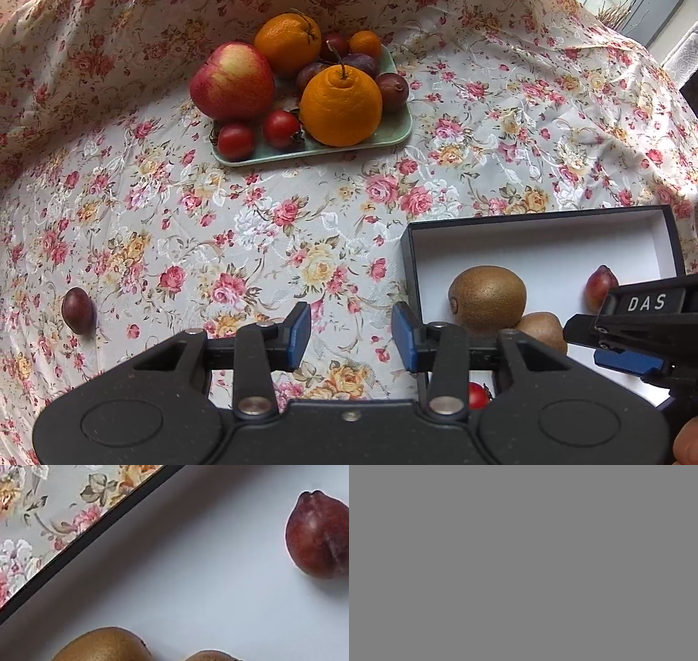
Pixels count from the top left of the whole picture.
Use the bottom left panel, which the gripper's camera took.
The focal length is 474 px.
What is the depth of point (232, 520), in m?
0.241
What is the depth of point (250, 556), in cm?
23.8
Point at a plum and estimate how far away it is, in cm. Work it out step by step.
Location: (321, 535)
Edges: (306, 573), (341, 502)
Span in the image = √((341 − 306)² + (573 − 502)²) = 79 px
Physical span ≈ 3.7 cm
Distance = focal length × physical span / span in the image = 474 × 3.7 / 79 = 22.2 cm
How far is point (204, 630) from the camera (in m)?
0.236
